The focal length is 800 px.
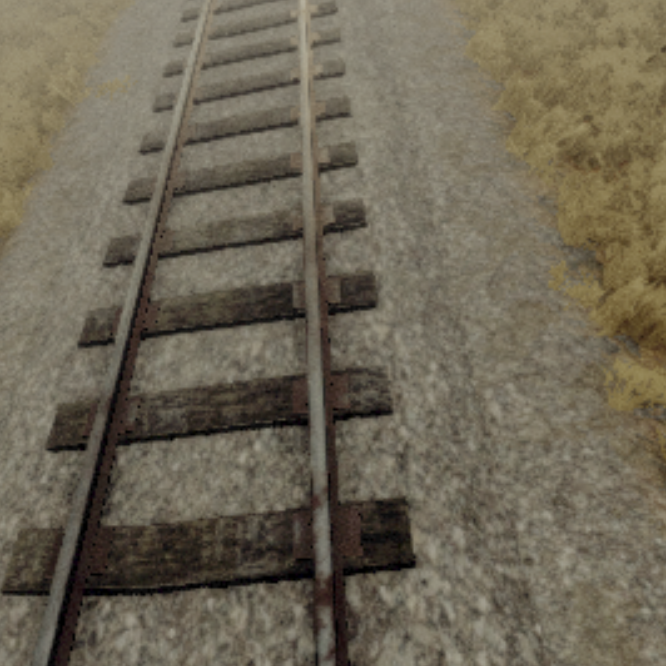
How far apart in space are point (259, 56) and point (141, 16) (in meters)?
4.09

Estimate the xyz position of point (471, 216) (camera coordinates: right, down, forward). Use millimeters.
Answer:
(1202, -1085, 7372)

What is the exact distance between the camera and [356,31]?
34.8 feet

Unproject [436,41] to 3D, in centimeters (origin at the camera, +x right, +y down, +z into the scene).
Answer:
(133, -381, 1024)

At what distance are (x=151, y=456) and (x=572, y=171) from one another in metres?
5.16

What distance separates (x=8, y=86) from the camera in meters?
12.9

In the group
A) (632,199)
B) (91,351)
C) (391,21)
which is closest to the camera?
(91,351)

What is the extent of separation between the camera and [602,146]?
27.2 ft

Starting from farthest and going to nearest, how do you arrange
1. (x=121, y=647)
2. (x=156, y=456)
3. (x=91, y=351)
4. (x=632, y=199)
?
(x=632, y=199)
(x=91, y=351)
(x=156, y=456)
(x=121, y=647)

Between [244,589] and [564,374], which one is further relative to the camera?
[564,374]

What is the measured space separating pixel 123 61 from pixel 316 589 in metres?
9.60

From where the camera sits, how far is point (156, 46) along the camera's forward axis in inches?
460

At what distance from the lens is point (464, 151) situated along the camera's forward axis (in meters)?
8.18

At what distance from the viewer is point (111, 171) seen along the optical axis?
8936 millimetres

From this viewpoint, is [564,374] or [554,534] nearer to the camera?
[554,534]

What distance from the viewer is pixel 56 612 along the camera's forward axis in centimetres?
468

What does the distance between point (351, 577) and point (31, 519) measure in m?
2.18

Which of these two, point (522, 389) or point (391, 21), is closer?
point (522, 389)

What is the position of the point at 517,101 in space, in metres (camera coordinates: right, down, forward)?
(1.96, -2.55, 8.79)

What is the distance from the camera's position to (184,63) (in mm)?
10665

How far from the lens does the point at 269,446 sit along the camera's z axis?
562 cm

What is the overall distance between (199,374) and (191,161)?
3.36 m

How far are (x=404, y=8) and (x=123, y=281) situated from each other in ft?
21.4
